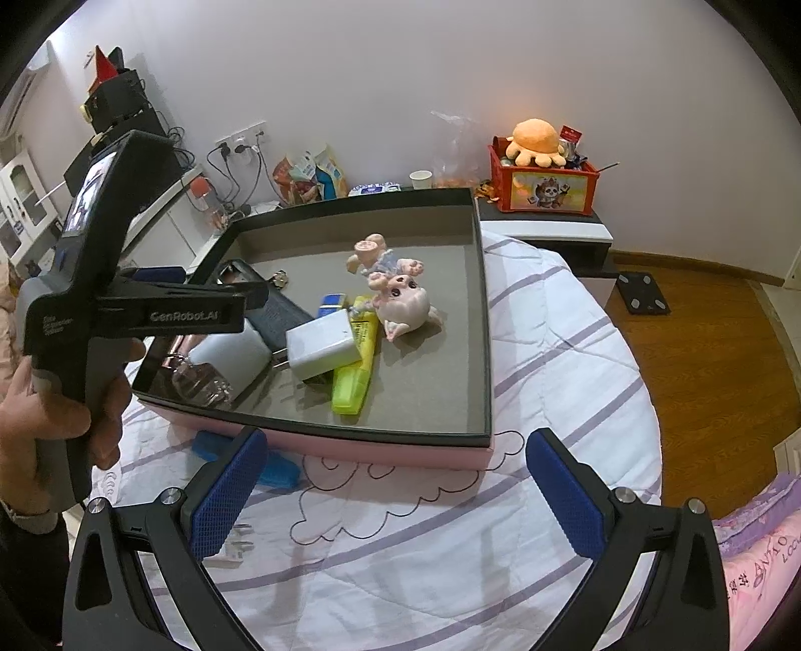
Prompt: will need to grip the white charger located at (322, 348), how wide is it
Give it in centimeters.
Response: Close to 5 cm.

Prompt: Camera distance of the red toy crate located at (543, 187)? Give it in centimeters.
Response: Estimated at 77 cm.

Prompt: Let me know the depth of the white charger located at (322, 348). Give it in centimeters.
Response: 20 cm or so.

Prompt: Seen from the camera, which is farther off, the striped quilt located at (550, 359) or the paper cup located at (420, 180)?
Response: The paper cup.

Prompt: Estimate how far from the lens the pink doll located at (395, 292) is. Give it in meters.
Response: Looks like 0.22 m.

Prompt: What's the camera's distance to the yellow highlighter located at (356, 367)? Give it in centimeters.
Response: I'd say 21 cm.

